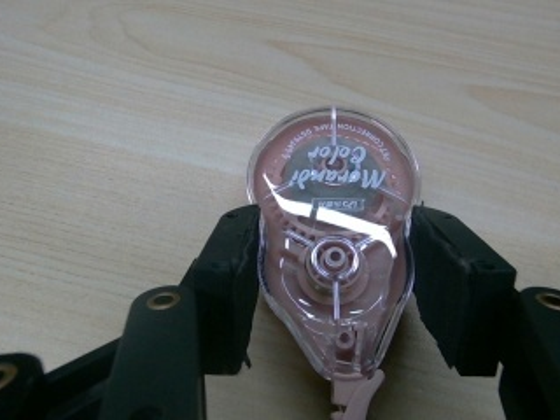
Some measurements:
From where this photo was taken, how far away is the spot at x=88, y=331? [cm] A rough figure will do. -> 11 cm
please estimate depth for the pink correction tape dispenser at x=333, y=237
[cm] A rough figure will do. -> 9 cm
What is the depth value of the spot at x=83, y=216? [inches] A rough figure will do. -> 5 in
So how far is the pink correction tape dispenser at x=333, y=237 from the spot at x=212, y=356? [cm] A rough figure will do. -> 4 cm
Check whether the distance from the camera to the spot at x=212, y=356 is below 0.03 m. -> no
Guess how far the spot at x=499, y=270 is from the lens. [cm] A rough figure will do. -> 6 cm
